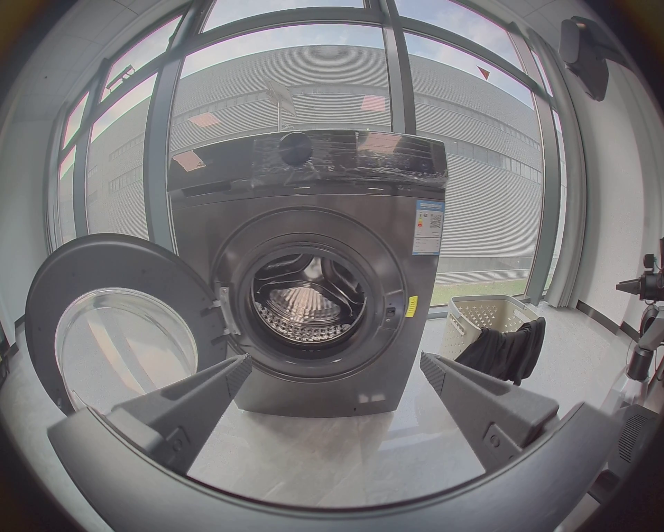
In this image, the depth of the grey washing machine located at 307,277 is roughly 0.672 m.
The distance from the cream laundry basket located at 484,314 to the drum located at 305,305 is 0.834 m.
The point at 251,323 appears at a camera distance of 0.418 m.
Checking the point at 432,404 against the cream laundry basket located at 484,314, the one with less depth is the point at 432,404.
